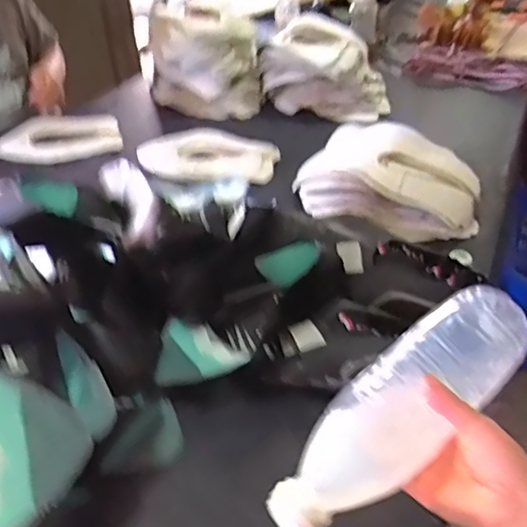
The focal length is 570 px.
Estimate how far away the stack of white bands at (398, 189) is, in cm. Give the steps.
Opposite edges: (293, 180), (479, 229)
True size ≈ 33.8 cm
Size in pixels = √((479 − 293)² + (229 − 180)²) = 192 px
Distance = focal length × true size / size in pixels = 570 × 33.8 / 192 = 100.3 cm
